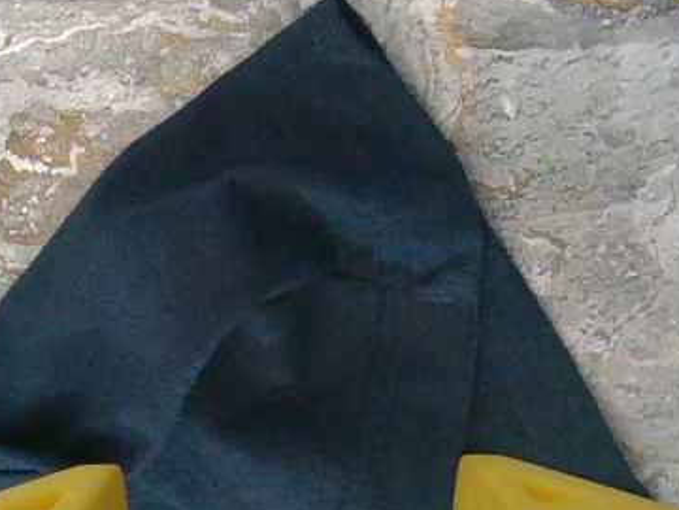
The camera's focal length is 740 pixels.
Operator: Determine if the end effector, advanced 40 mm along its pointing direction, would still be short of the T-shirt at 319,254. Format: JSON
Robot: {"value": true}
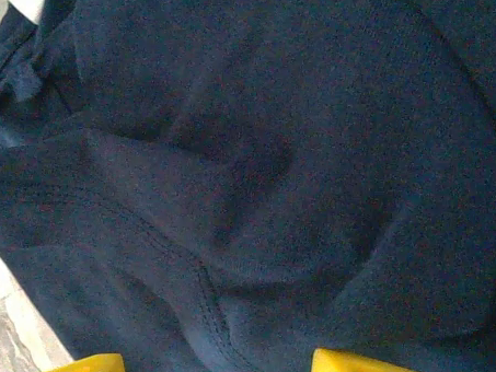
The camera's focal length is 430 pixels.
Operator: Determine if the end effector, advanced 16 mm along its pointing direction, would still be short of the shirt at 212,307. Format: JSON
Robot: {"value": true}
